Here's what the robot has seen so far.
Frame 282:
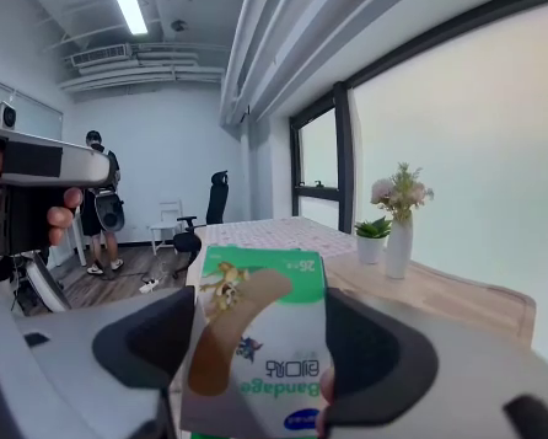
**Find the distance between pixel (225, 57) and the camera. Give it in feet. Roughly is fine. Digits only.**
7

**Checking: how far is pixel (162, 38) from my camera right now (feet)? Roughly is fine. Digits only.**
6

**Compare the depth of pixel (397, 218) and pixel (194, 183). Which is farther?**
pixel (194, 183)

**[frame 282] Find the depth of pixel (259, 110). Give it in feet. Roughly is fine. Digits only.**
7

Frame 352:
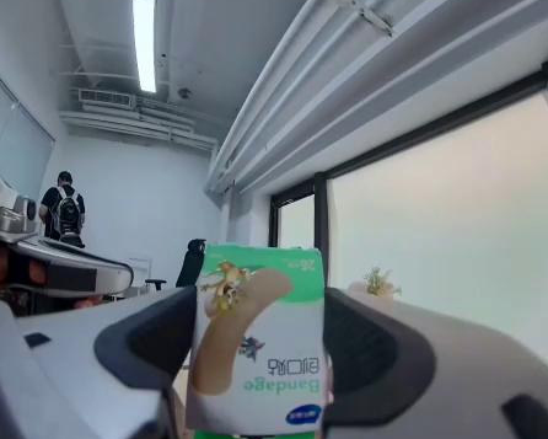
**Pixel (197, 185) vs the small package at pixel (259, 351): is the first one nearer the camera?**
no

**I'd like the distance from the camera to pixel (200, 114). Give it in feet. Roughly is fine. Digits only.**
9

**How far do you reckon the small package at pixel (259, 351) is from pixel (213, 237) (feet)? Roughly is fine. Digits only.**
10

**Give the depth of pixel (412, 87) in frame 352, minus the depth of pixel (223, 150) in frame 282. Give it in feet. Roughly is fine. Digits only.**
-7

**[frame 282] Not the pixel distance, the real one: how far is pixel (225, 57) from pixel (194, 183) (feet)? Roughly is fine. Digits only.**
7

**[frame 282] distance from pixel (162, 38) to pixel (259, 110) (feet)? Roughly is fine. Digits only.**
6

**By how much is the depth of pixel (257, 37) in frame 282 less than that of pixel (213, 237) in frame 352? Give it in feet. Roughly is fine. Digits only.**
7

